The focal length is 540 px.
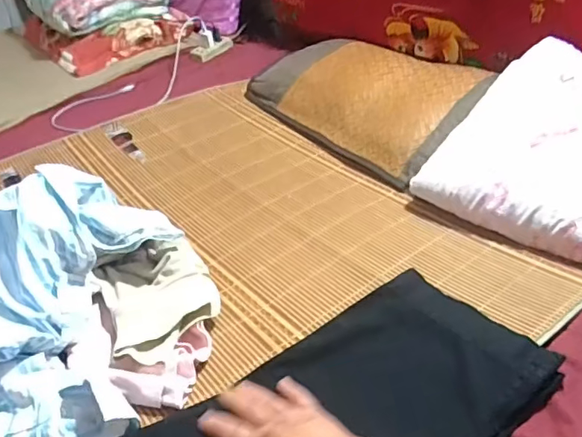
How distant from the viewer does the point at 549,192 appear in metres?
0.71

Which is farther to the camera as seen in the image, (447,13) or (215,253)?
(447,13)

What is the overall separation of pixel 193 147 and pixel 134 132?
0.506 feet

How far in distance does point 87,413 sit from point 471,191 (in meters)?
0.57

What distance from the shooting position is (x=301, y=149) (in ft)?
3.55

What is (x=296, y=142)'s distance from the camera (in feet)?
3.64

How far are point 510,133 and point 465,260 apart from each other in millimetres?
228

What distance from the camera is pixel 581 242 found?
0.67 m

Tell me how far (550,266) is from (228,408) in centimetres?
44.9

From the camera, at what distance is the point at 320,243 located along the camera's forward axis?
819 mm

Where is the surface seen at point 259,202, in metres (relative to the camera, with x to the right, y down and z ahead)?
(-0.055, -0.028, 0.946)

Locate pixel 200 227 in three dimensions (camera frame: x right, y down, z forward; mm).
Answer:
(-151, 14, 905)

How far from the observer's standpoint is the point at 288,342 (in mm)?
664

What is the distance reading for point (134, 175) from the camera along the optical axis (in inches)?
41.79

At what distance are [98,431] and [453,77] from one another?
0.85 metres

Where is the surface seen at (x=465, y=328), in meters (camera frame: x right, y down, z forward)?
(0.201, 0.126, 0.607)

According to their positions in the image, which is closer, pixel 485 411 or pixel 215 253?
pixel 485 411

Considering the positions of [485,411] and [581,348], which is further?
[581,348]

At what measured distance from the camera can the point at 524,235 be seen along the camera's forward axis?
2.389ft

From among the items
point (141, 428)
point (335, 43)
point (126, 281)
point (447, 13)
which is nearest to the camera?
point (141, 428)

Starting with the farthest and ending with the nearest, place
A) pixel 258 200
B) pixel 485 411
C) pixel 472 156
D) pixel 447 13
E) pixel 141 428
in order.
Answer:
pixel 447 13 → pixel 258 200 → pixel 472 156 → pixel 141 428 → pixel 485 411

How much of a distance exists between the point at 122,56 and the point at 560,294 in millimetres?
1455

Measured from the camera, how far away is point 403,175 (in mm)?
915
